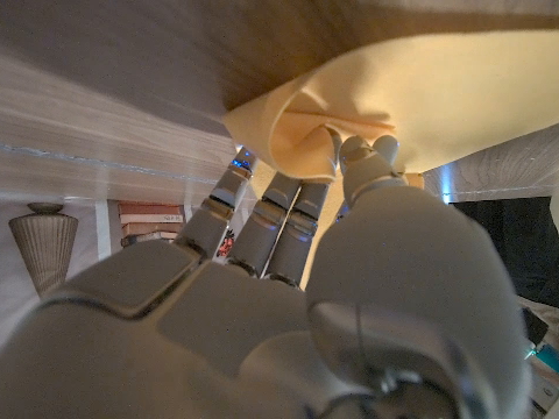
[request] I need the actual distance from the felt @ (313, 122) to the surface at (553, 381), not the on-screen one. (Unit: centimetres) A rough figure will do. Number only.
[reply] 25
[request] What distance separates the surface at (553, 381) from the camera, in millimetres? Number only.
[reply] 188
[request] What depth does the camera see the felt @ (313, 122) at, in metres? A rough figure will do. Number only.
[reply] 0.12
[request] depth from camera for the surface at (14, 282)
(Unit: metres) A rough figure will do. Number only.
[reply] 0.35
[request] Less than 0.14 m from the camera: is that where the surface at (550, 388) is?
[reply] no
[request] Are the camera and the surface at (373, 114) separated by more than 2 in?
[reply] yes
